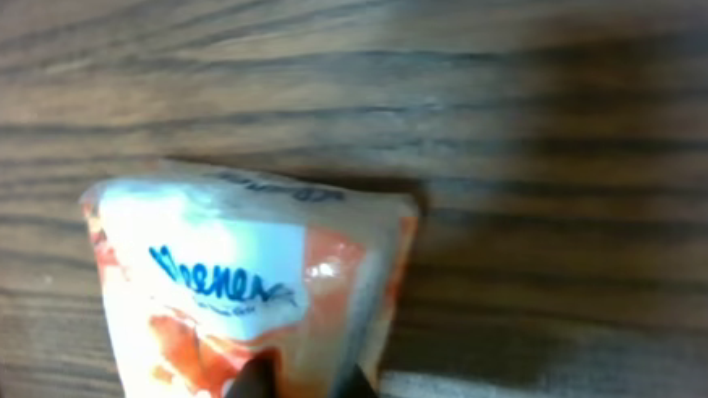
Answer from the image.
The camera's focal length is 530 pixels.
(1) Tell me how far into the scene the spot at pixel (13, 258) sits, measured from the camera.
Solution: approximately 12.2 cm
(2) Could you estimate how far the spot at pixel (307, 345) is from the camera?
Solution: approximately 8.5 cm
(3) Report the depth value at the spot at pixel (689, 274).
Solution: approximately 8.5 cm
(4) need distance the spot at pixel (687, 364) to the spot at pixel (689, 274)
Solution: approximately 1.6 cm
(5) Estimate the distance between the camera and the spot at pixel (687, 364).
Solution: approximately 8.9 cm
